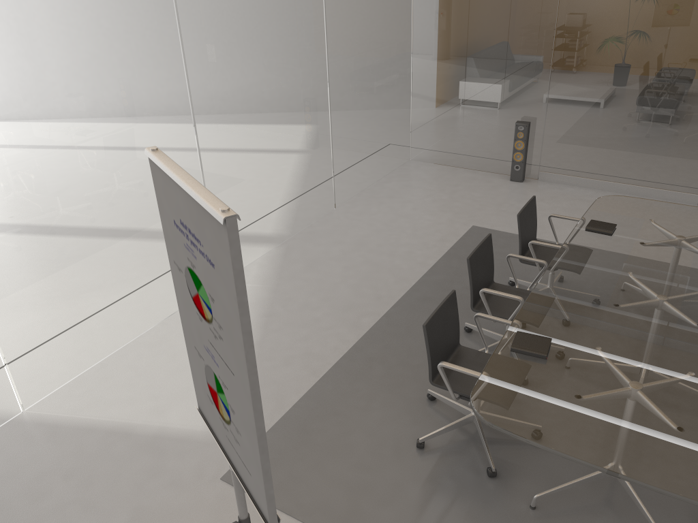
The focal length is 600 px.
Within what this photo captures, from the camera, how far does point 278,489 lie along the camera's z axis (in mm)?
3298

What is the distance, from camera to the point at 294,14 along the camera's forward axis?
539cm

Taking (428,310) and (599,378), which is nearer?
(599,378)

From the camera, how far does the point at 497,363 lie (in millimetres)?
3054

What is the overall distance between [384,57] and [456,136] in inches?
55.1

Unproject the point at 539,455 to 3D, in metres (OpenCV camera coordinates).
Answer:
(1.09, 1.11, 3.45)

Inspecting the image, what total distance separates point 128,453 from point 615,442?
2.67 meters

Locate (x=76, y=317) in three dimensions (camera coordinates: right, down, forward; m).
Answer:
(-1.86, 0.38, 4.13)

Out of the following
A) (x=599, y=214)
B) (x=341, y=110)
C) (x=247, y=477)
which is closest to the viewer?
(x=247, y=477)

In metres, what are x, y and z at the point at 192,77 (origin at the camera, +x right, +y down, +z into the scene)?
(-1.18, -1.38, 4.54)

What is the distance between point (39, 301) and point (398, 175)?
15.6ft

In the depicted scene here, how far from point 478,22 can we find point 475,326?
4053 mm

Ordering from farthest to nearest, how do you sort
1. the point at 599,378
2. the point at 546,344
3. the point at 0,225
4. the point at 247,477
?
1. the point at 0,225
2. the point at 546,344
3. the point at 599,378
4. the point at 247,477

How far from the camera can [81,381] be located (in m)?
4.20

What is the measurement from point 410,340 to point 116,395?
2082 millimetres

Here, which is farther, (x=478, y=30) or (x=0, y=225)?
(x=478, y=30)

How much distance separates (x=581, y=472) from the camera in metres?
3.33

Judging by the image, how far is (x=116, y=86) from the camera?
400cm

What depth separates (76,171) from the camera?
3884 millimetres

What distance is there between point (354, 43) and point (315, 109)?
0.93 m

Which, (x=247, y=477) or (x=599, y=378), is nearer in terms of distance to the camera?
(x=247, y=477)

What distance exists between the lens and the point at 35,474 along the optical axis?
11.4 feet

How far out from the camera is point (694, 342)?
3148 mm
